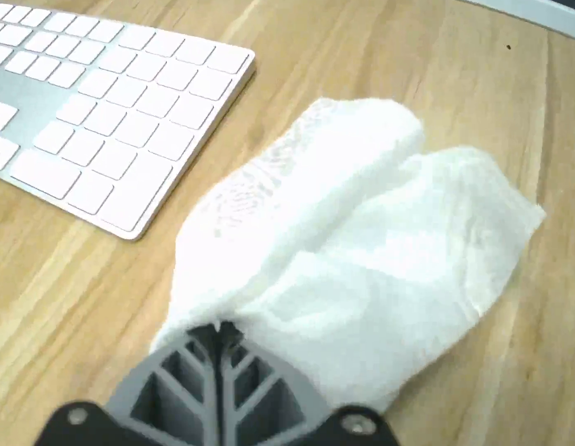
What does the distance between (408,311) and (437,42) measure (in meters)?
0.159

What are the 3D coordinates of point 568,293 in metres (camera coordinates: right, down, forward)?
(0.105, 0.026, 0.148)

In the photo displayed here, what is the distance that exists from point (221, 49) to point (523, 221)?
0.155 meters

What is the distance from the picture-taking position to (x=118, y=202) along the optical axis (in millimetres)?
156

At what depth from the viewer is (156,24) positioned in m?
0.225

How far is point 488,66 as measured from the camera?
0.209 m

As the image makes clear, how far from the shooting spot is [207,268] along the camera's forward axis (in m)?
0.132

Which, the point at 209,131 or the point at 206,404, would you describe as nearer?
the point at 206,404

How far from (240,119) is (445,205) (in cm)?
9.7

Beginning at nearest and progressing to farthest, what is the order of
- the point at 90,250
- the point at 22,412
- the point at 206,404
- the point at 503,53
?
the point at 206,404, the point at 22,412, the point at 90,250, the point at 503,53

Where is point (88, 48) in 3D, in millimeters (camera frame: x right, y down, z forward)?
(-108, -98, 202)

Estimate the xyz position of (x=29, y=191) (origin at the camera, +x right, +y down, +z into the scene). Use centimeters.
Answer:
(-11.4, -1.5, 15.9)

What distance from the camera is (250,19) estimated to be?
226mm

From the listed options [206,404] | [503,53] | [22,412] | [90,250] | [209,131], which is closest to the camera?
[206,404]

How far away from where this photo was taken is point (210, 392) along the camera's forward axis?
82mm

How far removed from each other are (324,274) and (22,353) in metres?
0.113

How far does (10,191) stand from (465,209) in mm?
189

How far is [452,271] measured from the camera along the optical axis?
13.3 cm

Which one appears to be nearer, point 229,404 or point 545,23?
point 229,404

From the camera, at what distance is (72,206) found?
15.6cm

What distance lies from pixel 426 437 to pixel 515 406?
32 millimetres

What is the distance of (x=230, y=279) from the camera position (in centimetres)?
12.6

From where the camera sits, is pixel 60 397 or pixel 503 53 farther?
pixel 503 53
